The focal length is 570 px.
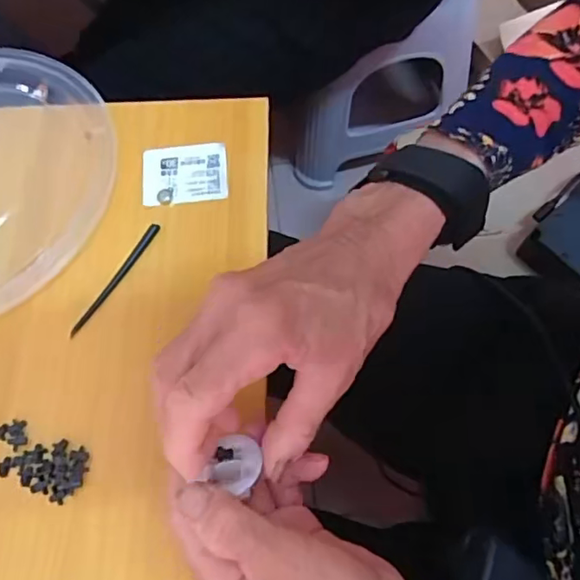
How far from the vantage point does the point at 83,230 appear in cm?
36.7

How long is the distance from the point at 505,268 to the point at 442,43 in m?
0.35

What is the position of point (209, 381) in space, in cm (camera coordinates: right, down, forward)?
(-3.2, 3.6, 22.4)

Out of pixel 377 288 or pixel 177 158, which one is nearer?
pixel 377 288

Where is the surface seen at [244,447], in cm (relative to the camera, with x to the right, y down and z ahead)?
(-2.2, 7.6, 27.2)

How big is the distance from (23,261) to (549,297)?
1.269 ft

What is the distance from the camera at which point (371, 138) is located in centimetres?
88.3

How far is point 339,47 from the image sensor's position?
65.0 centimetres

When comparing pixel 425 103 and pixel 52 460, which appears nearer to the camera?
pixel 52 460

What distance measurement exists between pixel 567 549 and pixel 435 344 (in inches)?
6.85

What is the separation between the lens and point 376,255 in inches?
10.16

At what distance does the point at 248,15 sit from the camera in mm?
622

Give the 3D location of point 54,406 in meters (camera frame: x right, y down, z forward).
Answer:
(-0.137, 0.068, 0.328)

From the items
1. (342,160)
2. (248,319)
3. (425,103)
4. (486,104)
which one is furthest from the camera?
(425,103)

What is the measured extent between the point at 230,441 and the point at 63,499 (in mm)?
105

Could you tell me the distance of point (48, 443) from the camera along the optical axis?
12.51 inches

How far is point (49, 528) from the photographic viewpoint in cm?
30.0

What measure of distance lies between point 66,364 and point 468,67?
73.3 cm

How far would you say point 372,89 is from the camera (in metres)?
1.01

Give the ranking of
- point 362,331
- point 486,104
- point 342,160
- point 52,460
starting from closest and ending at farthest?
point 362,331 → point 486,104 → point 52,460 → point 342,160

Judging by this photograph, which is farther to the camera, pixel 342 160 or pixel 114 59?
pixel 342 160

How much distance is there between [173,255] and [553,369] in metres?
0.29

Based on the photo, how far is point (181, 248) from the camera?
1.239ft
